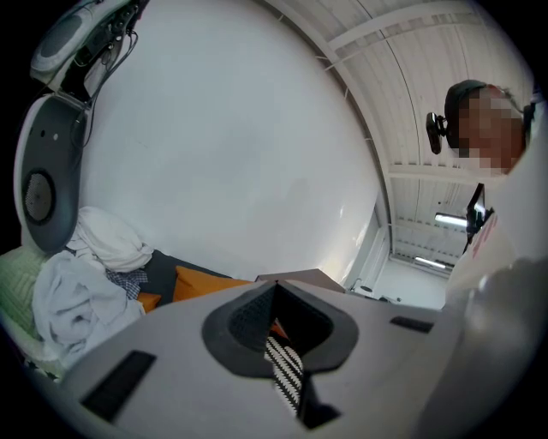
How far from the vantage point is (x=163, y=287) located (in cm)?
38.7

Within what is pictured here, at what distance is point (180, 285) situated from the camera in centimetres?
38.1

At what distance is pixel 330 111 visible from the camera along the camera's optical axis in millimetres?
859

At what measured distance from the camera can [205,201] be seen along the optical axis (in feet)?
1.711

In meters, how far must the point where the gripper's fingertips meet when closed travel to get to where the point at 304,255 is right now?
0.884

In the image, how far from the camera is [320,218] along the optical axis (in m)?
0.966

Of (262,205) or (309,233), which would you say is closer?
(262,205)

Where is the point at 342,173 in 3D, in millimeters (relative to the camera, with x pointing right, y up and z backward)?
(620, 418, -1049)

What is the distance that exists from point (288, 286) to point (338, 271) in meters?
1.560

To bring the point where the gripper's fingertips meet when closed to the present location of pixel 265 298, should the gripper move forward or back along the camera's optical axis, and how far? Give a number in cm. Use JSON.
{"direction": "back", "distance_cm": 2.0}

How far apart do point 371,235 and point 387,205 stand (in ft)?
2.444

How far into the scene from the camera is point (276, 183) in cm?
70.0

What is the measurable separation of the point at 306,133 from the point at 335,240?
37.45 inches

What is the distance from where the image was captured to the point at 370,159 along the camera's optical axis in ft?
4.706

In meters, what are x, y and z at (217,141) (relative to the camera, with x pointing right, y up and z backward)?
(-0.249, 0.346, -0.496)

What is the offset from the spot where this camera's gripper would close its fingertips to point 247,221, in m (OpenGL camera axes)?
(-0.137, 0.044, -0.536)

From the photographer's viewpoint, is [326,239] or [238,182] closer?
[238,182]

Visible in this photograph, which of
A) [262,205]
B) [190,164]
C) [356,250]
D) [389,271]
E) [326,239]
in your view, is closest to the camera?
[190,164]

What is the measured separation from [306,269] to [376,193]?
1.773m

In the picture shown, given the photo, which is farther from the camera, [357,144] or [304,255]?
[357,144]

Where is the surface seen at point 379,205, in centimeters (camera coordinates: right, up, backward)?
(217.8, 29.7, -219.9)

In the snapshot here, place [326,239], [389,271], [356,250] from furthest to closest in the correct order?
[389,271] → [356,250] → [326,239]

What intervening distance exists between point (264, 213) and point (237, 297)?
2.030 ft

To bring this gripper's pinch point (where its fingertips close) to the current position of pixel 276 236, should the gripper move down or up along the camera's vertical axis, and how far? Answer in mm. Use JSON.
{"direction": "down", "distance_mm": 44}

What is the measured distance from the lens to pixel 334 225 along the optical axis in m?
1.100

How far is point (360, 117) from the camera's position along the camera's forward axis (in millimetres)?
1124

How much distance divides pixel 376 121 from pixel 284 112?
1.336m
